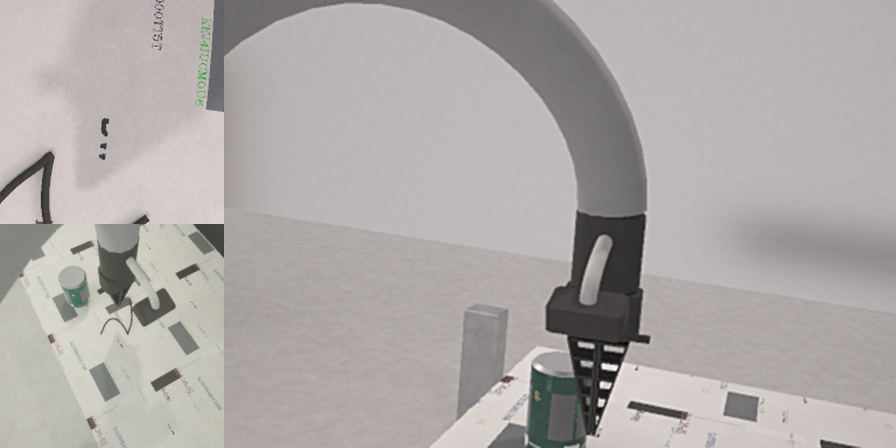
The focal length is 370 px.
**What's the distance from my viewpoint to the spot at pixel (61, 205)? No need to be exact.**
23 centimeters

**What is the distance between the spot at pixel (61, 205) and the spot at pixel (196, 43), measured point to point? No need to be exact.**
14 centimeters

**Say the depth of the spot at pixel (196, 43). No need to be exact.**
24 centimeters

